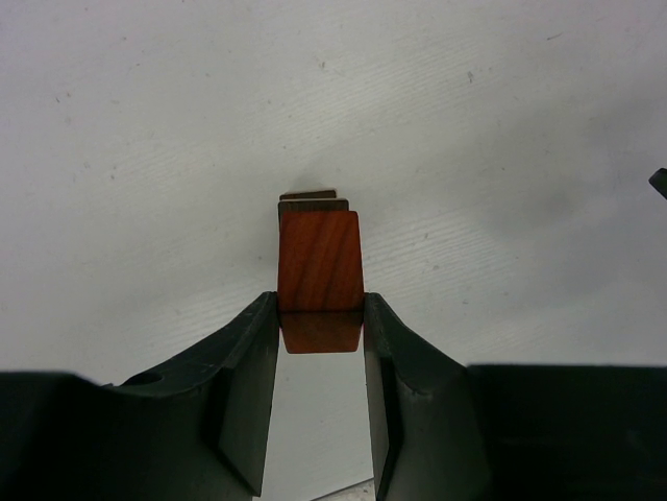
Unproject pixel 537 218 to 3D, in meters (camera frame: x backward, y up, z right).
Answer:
(-0.305, 0.027, 0.149)

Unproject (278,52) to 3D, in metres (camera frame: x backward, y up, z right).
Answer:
(-0.272, 0.135, -0.041)

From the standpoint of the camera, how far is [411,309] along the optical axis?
0.31 m

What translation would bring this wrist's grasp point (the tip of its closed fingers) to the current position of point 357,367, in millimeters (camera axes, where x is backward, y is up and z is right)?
(-166, -64, 22)

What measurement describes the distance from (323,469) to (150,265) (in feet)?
0.69

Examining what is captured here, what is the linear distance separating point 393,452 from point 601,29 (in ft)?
1.13

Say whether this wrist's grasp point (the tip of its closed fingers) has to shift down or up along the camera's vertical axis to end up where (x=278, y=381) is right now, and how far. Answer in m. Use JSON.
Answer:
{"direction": "down", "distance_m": 0.073}

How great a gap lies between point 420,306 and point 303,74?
186 mm

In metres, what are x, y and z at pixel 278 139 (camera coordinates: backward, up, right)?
(-0.281, 0.079, -0.042)

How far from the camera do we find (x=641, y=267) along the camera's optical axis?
319 mm

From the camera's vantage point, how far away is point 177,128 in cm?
27.4

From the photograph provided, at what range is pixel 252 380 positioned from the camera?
0.10 meters

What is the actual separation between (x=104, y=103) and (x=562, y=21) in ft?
1.06

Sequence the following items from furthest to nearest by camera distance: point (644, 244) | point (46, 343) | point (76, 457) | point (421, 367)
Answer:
point (644, 244)
point (46, 343)
point (421, 367)
point (76, 457)

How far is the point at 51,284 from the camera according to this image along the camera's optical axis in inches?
11.27

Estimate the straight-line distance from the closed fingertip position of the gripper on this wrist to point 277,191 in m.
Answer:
0.16

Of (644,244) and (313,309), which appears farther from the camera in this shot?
(644,244)

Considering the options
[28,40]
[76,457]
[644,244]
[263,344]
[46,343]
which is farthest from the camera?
[644,244]

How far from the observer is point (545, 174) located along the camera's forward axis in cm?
30.1

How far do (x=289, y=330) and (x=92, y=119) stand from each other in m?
0.22

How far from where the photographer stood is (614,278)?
1.044 ft

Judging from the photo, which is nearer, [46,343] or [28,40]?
[28,40]

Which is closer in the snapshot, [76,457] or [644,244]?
[76,457]

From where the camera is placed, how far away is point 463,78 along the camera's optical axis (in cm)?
28.6

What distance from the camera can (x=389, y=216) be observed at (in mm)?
297

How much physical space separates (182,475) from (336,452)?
0.29m

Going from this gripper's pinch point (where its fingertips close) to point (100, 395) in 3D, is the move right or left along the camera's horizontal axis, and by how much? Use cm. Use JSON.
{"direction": "left", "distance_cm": 1.7}
